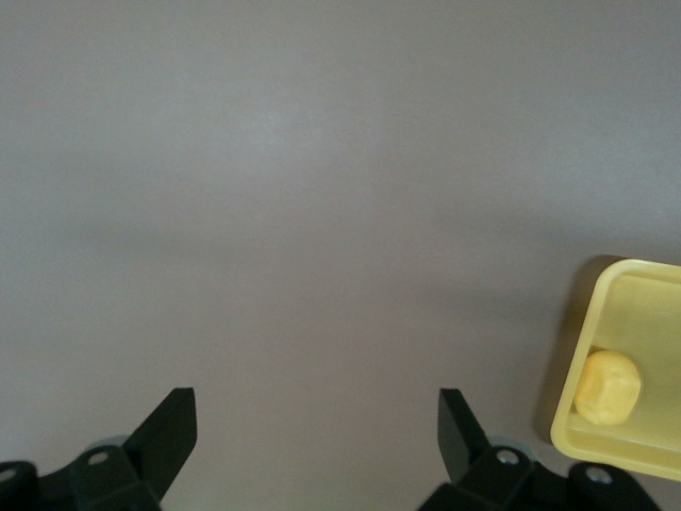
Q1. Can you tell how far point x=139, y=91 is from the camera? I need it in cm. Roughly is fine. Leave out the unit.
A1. 53

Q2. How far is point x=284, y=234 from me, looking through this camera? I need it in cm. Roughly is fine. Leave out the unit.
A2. 54

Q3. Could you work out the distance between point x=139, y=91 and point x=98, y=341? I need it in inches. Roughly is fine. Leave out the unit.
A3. 15

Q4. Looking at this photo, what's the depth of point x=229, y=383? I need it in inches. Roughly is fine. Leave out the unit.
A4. 24

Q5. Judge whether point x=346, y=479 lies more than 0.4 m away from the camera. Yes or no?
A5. Yes.

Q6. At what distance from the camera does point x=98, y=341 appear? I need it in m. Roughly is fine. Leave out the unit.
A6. 0.62

